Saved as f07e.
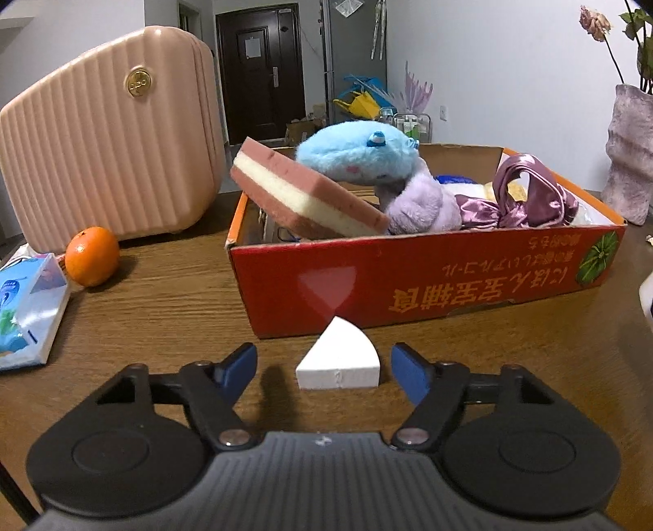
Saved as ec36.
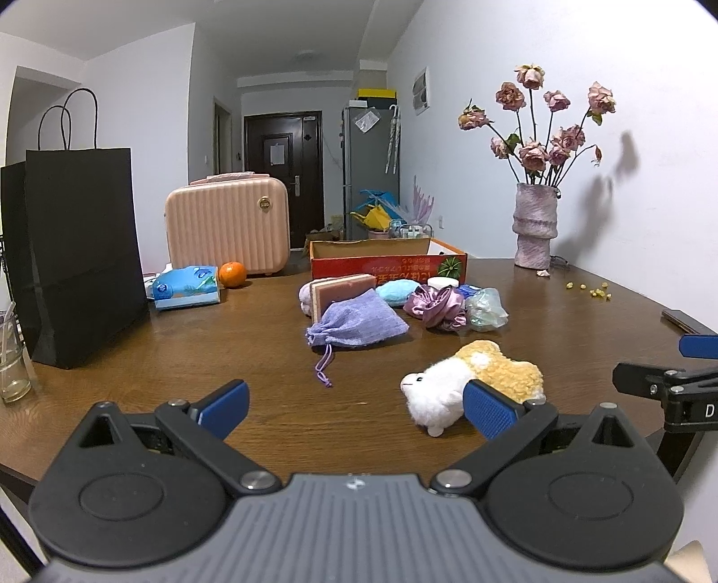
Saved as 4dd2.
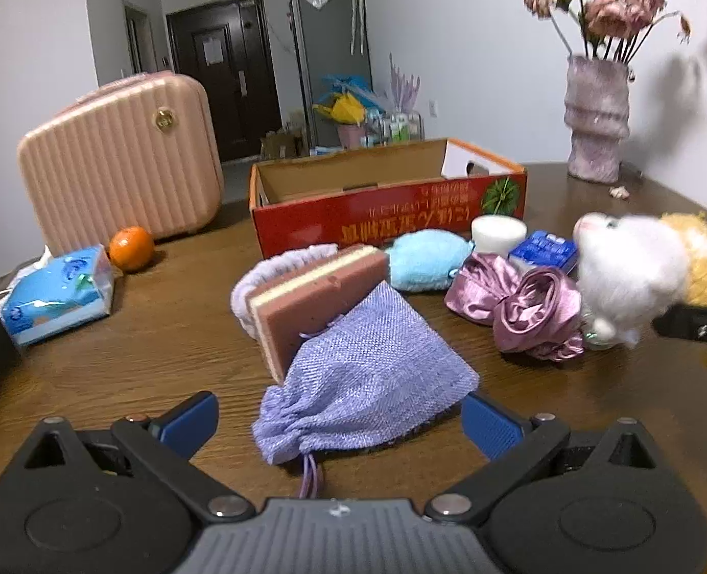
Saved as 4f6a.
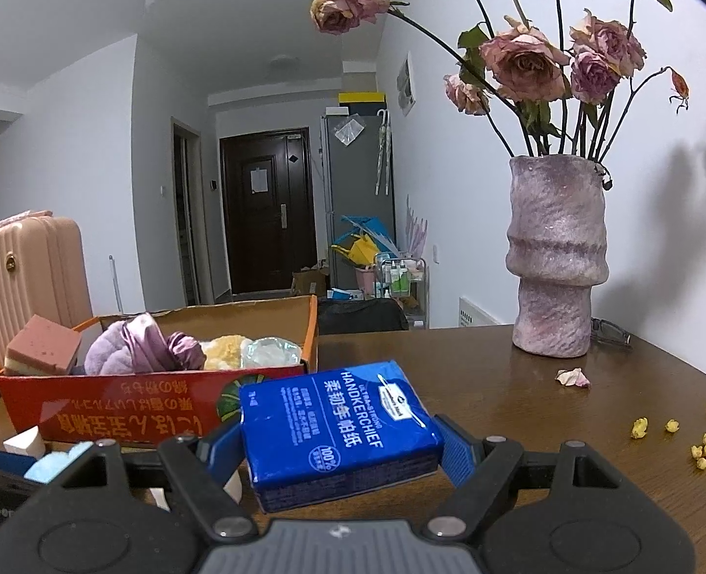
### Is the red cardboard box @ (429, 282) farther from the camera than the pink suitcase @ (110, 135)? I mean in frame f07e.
nope

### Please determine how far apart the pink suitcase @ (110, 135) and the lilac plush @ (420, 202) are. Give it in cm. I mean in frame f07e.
~29.8 cm

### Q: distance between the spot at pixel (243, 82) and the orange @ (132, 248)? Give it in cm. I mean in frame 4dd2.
~454.4 cm

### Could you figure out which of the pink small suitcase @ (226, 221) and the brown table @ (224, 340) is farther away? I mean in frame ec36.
the pink small suitcase

